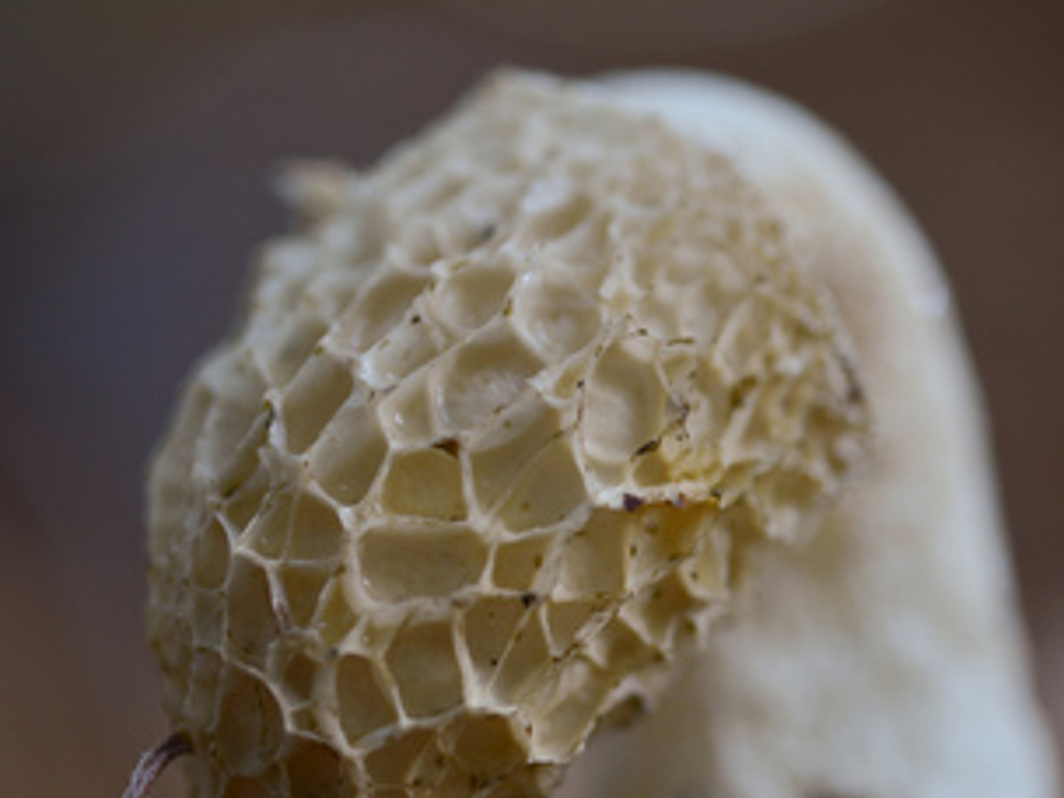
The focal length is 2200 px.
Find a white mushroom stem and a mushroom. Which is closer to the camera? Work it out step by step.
White mushroom stem: pixel (841, 614), depth: about 15.8 cm
Mushroom: pixel (596, 526), depth: about 11.1 cm
Comparison: 11.1 < 15.8
Answer: mushroom
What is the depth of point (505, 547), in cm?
10.9
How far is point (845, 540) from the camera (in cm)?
15.7
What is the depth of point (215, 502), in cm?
11.4
